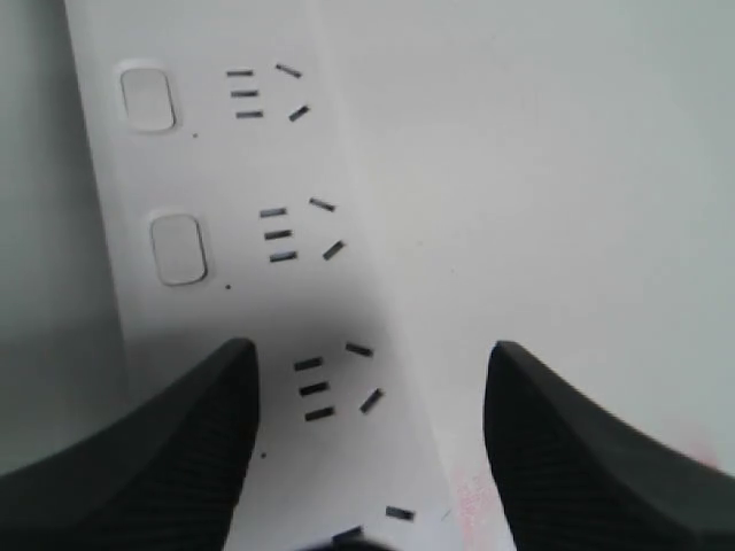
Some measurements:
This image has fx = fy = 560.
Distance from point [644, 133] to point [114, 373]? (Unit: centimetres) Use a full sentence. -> From point [114, 373] to point [644, 133] it is 23.2 cm.
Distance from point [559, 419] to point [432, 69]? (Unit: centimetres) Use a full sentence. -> From point [432, 69] to point [559, 419] it is 16.7 cm.
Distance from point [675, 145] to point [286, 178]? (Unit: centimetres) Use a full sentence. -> From point [286, 178] to point [675, 145] it is 19.2 cm.
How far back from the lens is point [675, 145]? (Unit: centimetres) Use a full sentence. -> The estimated depth of point [675, 145] from the camera is 25.8 cm.
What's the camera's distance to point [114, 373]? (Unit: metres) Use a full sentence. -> The distance between the lens and point [114, 373] is 0.156 m.
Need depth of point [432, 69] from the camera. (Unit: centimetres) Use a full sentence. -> In this image, the depth of point [432, 69] is roughly 22.0 cm.
